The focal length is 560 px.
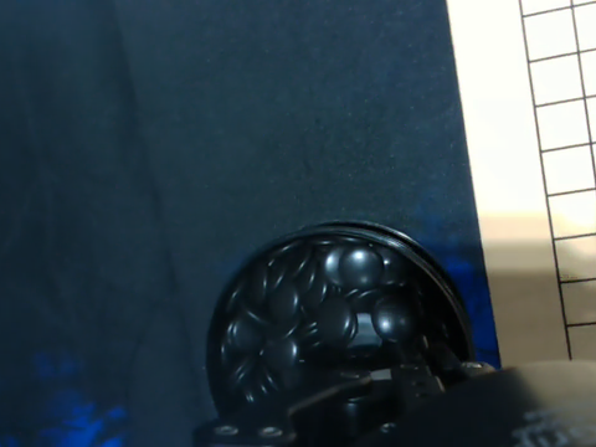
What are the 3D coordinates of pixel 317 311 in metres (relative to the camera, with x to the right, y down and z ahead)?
(0.009, 0.043, 0.272)

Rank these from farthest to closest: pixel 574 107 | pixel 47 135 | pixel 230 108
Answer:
pixel 47 135 > pixel 230 108 > pixel 574 107

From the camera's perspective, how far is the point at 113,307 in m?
0.347

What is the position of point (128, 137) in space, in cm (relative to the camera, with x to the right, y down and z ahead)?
(-9.9, -5.0, 33.4)

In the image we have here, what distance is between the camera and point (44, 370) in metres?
0.363

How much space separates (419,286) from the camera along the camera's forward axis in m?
0.255

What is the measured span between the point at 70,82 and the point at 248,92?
0.361ft

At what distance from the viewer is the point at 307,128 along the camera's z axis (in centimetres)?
30.8

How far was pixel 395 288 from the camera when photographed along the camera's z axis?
0.260 meters

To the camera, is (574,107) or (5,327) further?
(5,327)

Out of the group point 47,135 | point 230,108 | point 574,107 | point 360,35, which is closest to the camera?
point 574,107

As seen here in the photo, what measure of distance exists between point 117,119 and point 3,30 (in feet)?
0.298

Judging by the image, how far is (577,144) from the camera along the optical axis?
10.82 inches

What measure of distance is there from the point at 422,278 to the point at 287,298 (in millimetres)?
67

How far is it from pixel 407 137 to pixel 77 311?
22.5 centimetres

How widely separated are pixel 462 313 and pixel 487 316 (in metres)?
0.053

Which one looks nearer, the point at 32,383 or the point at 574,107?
the point at 574,107

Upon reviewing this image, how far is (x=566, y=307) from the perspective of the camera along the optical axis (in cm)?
28.3

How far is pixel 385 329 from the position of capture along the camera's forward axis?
262 mm

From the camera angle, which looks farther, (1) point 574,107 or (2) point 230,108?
(2) point 230,108

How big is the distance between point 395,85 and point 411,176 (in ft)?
0.161

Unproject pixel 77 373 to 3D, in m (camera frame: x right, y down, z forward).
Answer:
(-0.136, 0.093, 0.357)

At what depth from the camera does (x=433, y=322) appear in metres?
0.254
